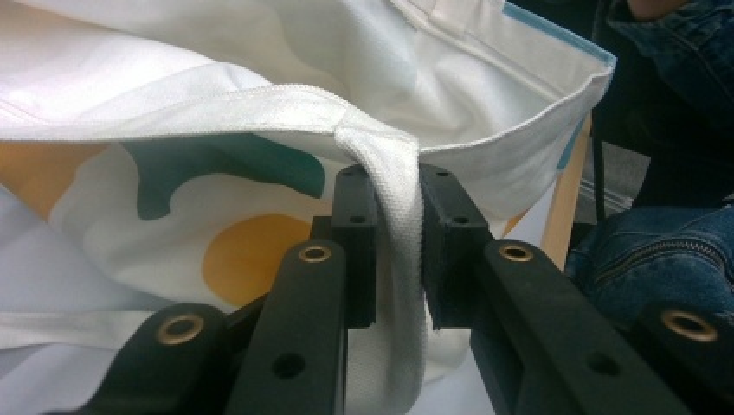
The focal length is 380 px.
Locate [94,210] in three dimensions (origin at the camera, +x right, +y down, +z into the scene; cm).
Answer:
(-14.2, 0.2, 19.4)

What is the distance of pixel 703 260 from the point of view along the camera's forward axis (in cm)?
28.4

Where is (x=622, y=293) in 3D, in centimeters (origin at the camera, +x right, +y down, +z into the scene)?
(21.5, 7.2, 31.0)

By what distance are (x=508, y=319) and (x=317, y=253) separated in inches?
1.54

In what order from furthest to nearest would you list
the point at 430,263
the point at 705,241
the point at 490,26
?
the point at 705,241
the point at 490,26
the point at 430,263

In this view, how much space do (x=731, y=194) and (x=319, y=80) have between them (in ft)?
1.604

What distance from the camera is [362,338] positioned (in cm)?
10.7

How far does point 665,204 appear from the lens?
464 millimetres

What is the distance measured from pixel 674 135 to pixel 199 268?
0.537 meters

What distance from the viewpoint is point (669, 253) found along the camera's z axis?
299 mm

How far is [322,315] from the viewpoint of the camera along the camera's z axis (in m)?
0.062

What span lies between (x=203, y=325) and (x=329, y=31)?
8.75 inches

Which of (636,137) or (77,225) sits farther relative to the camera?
(636,137)

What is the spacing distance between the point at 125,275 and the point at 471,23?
23.8cm

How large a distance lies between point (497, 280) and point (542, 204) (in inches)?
12.09

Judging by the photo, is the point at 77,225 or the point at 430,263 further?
the point at 77,225

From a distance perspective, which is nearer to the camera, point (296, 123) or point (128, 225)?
point (296, 123)

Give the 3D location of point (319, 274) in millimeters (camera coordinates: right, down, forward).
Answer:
(-9, 13, 72)

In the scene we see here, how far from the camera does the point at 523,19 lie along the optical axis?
208 millimetres

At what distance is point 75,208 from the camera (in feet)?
0.648

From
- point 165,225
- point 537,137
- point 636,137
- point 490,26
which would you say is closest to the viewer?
point 537,137

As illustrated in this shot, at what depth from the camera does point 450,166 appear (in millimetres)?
141

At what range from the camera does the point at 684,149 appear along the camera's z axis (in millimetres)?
445
